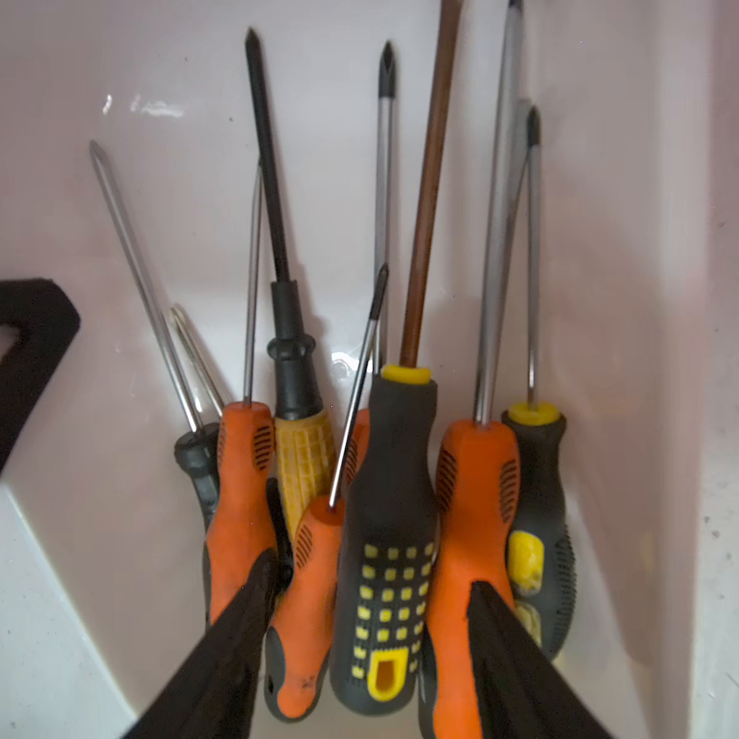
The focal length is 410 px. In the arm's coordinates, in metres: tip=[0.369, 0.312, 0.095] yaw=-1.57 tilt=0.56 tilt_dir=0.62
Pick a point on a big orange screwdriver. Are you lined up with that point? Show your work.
Big orange screwdriver: at (297, 637)
Going straight down, the gripper lands at: (394, 579)
Gap right in the image ≈ -0.041 m
Gap up in the image ≈ -0.036 m
Image right, in the arm's axes = (cos(yaw), sin(yaw)) = (cos(-1.57), sin(-1.57)) = (0.001, -1.000)
Image up, in the arm's axes = (-sin(yaw), cos(yaw)) = (1.000, 0.001)
Move = gap right * image right + gap up * image up = -0.041 * (0.001, -1.000) + (-0.036) * (1.000, 0.001) = (-0.036, 0.041) m
Goal = tip + move = (0.369, 0.312) + (-0.036, 0.041) = (0.333, 0.353) m
Distance to move = sqrt((-0.036)^2 + 0.041^2) = 0.055 m
Lined up (within 0.02 m)? 0.055 >= 0.02, so no
